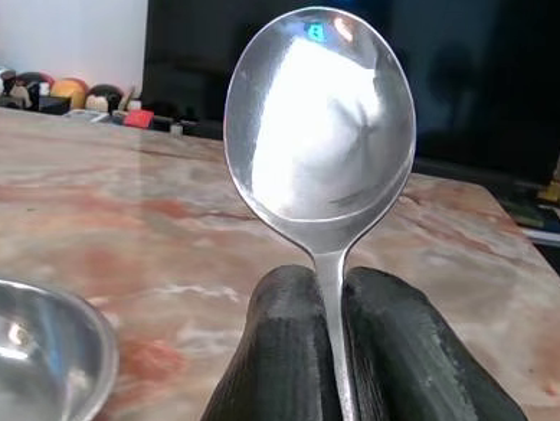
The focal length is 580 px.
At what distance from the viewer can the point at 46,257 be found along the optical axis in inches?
18.27

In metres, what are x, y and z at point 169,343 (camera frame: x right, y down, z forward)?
(-0.072, 0.086, 0.368)

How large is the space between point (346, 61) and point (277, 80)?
0.61 inches

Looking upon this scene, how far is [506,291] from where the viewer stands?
20.83 inches

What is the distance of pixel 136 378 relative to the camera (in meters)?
0.327

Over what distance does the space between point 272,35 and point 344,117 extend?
0.025 m

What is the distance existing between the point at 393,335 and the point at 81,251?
44.7 cm

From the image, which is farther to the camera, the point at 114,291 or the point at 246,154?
the point at 114,291

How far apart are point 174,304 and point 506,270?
346 millimetres

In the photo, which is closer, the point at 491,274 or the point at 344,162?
the point at 344,162

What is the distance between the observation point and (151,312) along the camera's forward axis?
0.403 m

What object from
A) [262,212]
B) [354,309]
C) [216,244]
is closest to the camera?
[354,309]

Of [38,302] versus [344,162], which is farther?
[38,302]

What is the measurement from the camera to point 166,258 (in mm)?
492

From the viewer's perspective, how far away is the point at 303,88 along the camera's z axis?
0.126 m

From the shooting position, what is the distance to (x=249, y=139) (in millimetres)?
126

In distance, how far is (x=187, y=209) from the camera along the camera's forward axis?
0.619m

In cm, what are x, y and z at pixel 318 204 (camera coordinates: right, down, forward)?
(0.8, -0.1, 12.0)

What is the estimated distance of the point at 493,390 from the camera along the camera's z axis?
0.066m

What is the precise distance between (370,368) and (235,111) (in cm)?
7.2

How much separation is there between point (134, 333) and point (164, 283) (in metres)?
0.079

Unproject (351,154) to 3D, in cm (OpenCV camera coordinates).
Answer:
(1.5, -1.1, 12.2)

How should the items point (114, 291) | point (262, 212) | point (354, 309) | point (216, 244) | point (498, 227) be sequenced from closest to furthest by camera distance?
point (354, 309) < point (262, 212) < point (114, 291) < point (216, 244) < point (498, 227)
